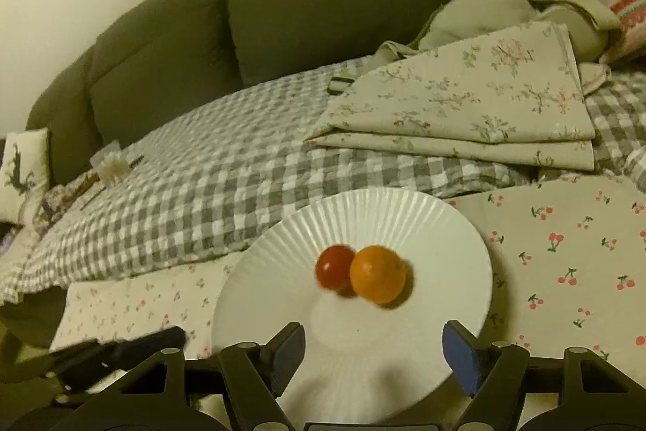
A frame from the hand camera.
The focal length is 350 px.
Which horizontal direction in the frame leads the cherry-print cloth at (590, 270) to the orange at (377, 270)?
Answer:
left
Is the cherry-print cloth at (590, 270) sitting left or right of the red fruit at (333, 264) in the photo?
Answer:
right
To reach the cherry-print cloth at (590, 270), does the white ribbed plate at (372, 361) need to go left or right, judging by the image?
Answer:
right
